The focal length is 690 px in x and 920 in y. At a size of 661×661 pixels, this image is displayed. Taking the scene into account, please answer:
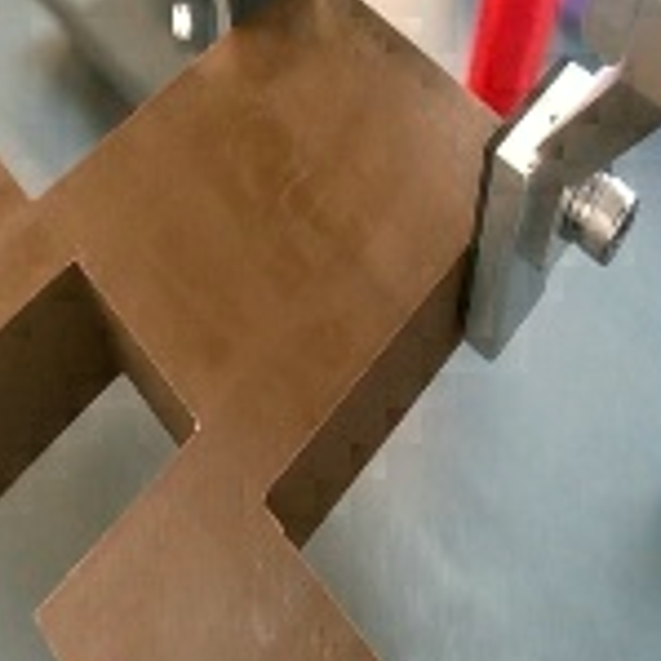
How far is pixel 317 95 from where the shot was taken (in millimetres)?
139

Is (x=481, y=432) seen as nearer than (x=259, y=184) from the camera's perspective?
No

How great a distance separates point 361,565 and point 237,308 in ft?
0.377

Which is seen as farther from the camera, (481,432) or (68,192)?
(481,432)

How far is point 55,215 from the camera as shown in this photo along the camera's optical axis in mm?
128

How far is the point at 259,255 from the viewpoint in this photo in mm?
124

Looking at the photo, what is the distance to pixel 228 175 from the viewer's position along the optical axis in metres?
0.131

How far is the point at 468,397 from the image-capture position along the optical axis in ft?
0.804

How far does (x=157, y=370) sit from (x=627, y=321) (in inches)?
8.15

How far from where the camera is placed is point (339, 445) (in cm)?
11.8

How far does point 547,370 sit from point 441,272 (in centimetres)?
14.5

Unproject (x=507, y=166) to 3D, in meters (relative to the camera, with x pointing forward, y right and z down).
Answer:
(0.108, 0.028, -0.019)

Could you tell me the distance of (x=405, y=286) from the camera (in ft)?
0.396

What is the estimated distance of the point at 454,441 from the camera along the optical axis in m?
0.237

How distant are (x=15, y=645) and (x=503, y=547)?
0.149 metres

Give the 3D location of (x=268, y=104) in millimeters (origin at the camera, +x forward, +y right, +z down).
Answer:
(138, -12, -34)

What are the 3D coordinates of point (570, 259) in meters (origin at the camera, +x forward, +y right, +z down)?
(0.277, 0.096, -0.021)

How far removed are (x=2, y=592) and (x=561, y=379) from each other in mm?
193

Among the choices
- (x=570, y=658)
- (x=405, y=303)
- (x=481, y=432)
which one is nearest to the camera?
(x=405, y=303)

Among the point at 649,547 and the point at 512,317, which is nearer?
the point at 512,317

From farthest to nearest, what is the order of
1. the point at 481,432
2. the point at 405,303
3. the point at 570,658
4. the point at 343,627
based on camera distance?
the point at 481,432 → the point at 570,658 → the point at 405,303 → the point at 343,627

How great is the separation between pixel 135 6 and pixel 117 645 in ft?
0.939

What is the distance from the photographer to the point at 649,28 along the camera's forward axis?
0.089 m
